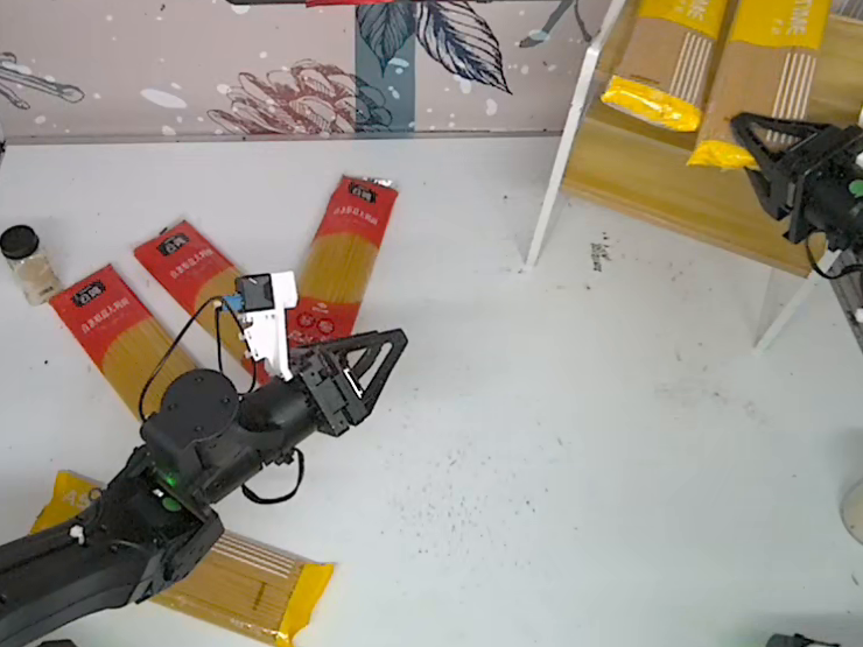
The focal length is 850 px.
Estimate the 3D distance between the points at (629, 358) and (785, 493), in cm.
20.9
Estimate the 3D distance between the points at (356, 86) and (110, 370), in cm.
52.2
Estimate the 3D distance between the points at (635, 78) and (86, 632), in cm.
73.5
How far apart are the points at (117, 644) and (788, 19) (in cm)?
87.0
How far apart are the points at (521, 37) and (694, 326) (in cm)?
44.3
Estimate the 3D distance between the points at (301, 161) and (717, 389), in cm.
63.5
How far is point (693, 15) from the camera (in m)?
0.850
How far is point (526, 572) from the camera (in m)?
0.846
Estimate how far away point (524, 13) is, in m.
1.139
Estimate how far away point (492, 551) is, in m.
0.860
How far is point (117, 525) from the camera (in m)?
0.601
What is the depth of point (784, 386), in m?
0.979
